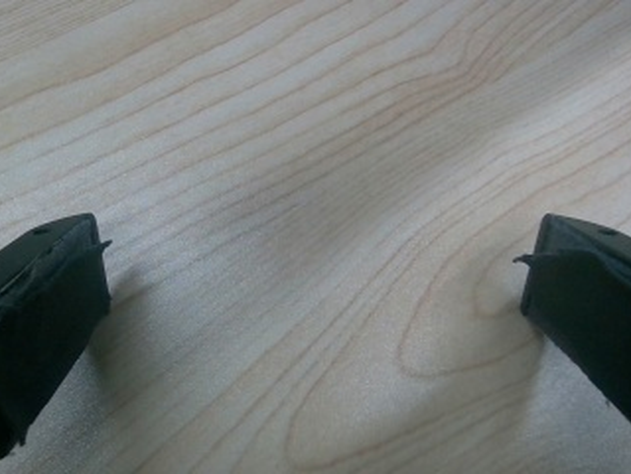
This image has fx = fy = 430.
- am i right that the spot at pixel column 208, row 411 is further from camera than the spot at pixel column 56, row 74
Yes or no?
- No
- What distance is the spot at pixel column 273, row 299 from the camera at (meters)? Roughly is fine.
- 0.10 m
- What is the depth value of the spot at pixel column 381, row 218 (meters)? Roughly is fine.
- 0.11 m
- Compute the depth of the spot at pixel column 559, row 447 in camera coordinates. Give it in meters. Roughly is fine.
- 0.10 m
